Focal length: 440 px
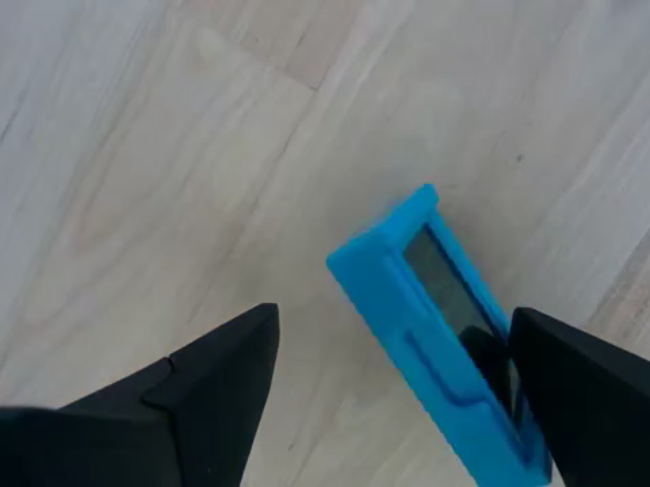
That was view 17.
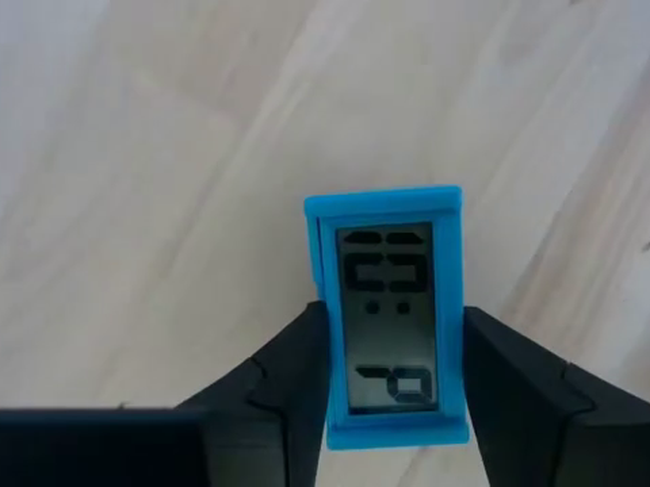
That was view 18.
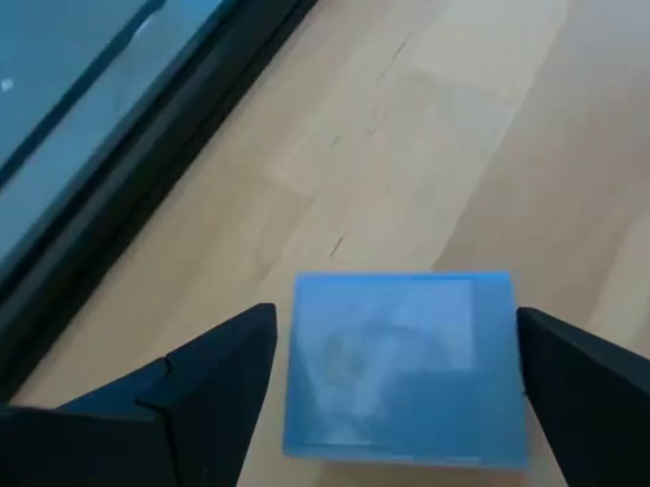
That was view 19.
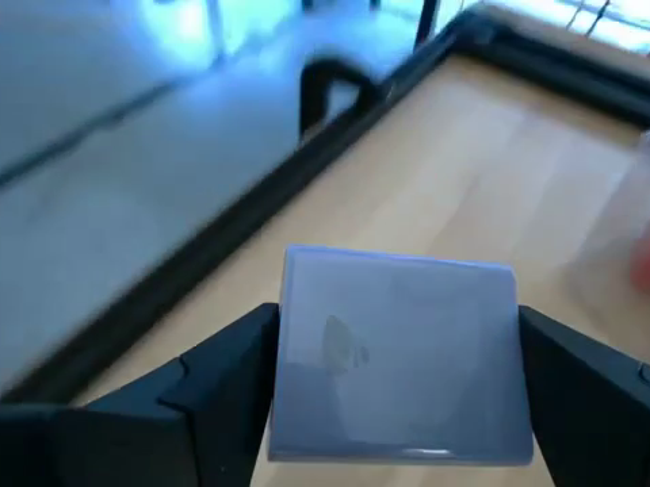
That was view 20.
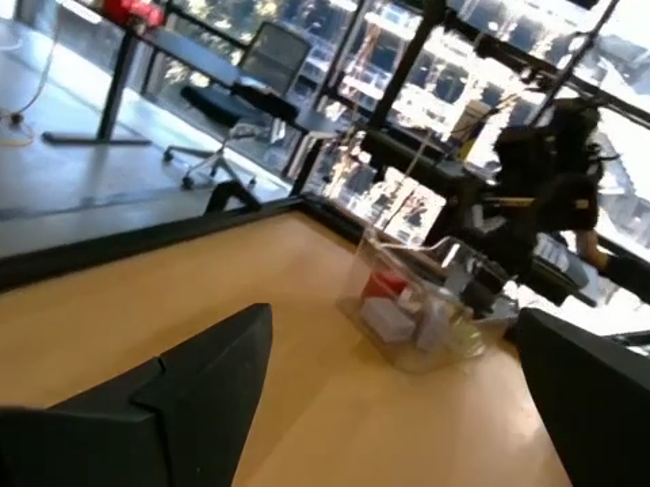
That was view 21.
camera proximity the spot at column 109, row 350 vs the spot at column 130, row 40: spot at column 109, row 350
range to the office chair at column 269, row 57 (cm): 299.4
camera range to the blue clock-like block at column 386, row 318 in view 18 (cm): 10.3
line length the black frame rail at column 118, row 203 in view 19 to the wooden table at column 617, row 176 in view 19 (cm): 16.7
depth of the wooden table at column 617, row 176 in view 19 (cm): 13.4
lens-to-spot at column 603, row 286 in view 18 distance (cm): 13.4
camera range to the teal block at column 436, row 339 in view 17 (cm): 8.4
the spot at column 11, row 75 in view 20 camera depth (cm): 175.1
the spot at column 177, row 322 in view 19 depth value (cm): 14.5
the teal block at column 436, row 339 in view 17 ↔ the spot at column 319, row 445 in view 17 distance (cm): 5.9
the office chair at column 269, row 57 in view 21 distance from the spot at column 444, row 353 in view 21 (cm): 285.5
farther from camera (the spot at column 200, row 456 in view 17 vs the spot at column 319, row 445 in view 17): spot at column 319, row 445 in view 17
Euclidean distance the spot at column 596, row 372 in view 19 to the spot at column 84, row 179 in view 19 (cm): 16.0
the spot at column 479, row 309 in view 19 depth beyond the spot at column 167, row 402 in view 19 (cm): 4.0
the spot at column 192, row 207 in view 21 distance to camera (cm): 268.4
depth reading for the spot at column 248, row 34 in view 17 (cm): 11.1
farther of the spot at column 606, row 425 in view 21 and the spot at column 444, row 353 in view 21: spot at column 444, row 353 in view 21
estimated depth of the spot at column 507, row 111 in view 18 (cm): 12.7
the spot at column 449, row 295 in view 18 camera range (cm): 9.9
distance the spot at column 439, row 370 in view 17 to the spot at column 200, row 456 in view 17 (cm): 4.6
